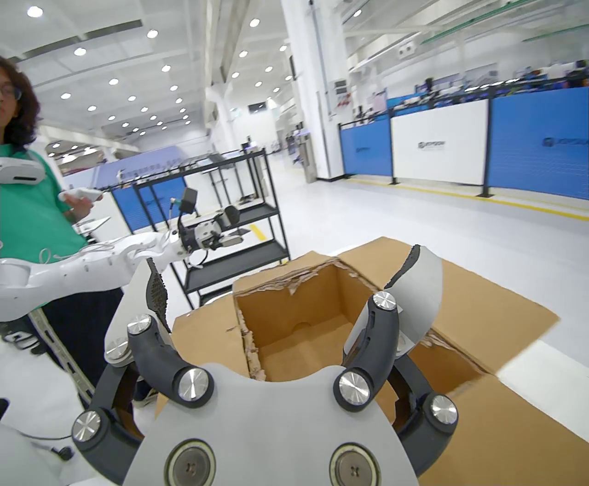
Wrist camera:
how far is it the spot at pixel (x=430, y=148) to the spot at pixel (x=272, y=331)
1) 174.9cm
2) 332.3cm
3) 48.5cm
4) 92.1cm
2
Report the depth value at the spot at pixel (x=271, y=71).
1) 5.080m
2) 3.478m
1
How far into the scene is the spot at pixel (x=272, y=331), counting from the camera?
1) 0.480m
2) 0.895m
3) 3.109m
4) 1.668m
1
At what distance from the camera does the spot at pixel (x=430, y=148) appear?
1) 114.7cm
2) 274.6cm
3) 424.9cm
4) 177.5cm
2
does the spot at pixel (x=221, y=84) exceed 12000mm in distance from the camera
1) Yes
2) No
2
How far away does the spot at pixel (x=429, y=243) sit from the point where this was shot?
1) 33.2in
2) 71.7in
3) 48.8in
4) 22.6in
2
